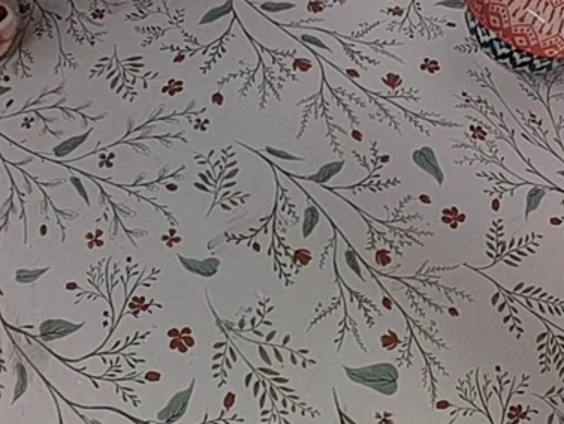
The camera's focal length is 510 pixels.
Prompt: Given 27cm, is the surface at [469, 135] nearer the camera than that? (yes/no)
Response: No

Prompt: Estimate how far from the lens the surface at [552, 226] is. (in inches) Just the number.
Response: 13.4

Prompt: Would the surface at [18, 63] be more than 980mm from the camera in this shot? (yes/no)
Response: No

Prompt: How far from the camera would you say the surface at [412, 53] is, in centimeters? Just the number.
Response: 41.2

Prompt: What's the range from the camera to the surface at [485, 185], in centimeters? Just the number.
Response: 35.5

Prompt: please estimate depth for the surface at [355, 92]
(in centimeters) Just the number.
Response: 39.1

